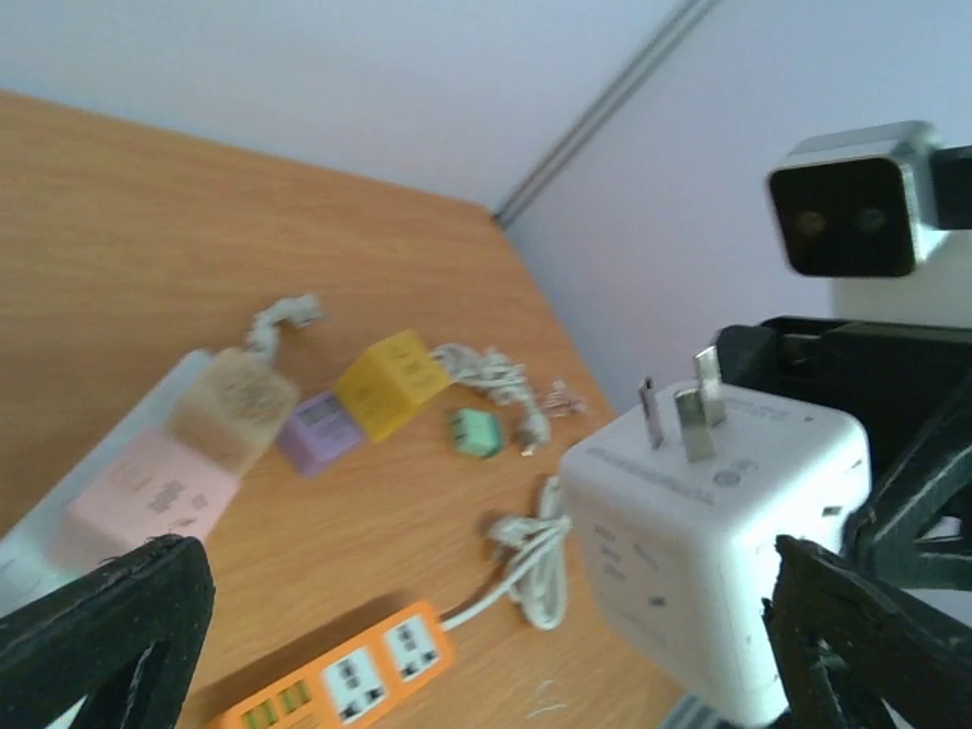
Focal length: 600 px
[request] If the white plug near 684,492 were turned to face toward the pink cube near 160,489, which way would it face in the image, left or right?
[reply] left
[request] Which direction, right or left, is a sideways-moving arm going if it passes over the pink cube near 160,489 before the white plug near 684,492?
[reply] right
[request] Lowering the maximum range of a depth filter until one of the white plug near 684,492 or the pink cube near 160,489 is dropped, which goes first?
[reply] the pink cube
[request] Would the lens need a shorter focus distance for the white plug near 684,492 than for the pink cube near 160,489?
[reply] yes
